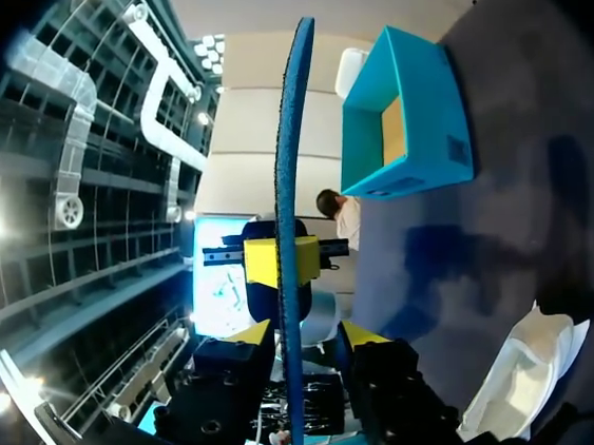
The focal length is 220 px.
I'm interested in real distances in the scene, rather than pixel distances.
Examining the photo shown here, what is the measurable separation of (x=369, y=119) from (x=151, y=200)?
581.6 cm

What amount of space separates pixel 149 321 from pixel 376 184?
6.32 meters

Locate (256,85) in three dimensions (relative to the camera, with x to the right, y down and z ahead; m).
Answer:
(-0.449, -1.506, 2.085)

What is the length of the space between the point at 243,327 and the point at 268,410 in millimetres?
963

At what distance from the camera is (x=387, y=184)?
419mm

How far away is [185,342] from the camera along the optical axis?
18.428ft

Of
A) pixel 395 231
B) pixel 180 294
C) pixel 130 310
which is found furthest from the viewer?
pixel 180 294

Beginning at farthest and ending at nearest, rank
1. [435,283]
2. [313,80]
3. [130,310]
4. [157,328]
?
[157,328] → [130,310] → [313,80] → [435,283]

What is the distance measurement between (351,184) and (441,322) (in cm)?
43.6

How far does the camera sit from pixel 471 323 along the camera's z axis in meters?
0.24

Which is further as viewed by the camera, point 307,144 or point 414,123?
point 307,144

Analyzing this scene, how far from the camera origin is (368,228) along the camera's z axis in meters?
0.76

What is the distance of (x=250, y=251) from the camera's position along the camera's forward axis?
0.445 feet

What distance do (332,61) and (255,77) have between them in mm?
806

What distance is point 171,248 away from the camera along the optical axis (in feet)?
19.08

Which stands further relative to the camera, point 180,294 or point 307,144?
point 180,294

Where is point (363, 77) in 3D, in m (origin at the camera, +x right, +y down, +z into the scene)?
(0.162, -0.373, 0.460)

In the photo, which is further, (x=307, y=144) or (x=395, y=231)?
(x=307, y=144)

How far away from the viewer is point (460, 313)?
0.898 feet

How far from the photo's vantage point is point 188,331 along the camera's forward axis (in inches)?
229.33

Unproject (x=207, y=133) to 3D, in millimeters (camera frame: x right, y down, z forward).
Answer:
(-2564, -2581, 5648)

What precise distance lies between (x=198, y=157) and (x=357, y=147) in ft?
18.70

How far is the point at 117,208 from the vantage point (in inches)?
146.09
